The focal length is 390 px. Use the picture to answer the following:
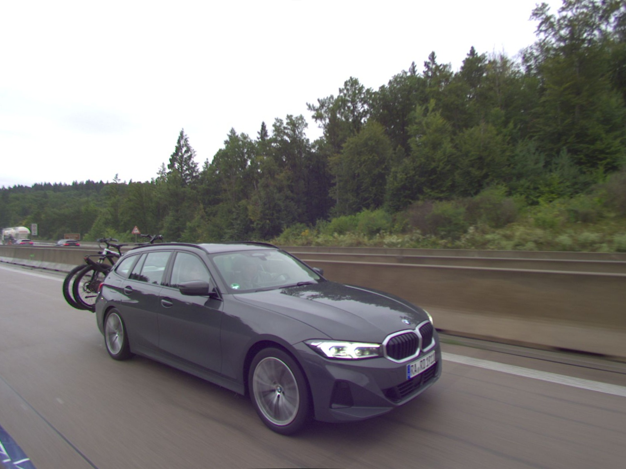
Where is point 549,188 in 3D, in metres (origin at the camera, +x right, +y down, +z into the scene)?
(23.01, -4.40, 39.26)

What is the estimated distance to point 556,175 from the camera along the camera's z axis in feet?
145

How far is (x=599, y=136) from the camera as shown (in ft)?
139

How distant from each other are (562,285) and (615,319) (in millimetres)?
646

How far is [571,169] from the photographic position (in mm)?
39611

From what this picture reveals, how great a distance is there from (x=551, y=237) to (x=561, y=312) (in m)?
23.3

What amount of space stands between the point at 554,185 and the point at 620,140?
1024cm

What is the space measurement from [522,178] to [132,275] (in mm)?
42614

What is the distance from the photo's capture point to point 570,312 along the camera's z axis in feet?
17.0

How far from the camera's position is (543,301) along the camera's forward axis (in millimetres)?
5390

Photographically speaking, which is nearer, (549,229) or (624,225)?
(624,225)

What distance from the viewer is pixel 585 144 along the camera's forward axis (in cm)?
4329

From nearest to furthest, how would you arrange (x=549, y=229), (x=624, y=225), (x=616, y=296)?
(x=616, y=296) < (x=624, y=225) < (x=549, y=229)

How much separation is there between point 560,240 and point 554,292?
74.1 feet

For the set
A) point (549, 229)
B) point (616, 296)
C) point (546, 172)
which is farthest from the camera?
point (546, 172)

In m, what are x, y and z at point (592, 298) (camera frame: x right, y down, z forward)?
(3.48, 0.78, 5.03)

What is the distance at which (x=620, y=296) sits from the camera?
16.0 ft

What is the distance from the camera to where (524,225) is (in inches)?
1113

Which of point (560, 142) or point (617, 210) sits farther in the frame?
point (560, 142)

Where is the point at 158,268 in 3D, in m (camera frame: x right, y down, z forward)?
(-2.62, 0.56, 6.48)

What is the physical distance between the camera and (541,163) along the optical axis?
3989 cm

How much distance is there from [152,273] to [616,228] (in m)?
27.1

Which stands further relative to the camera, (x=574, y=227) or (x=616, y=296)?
(x=574, y=227)
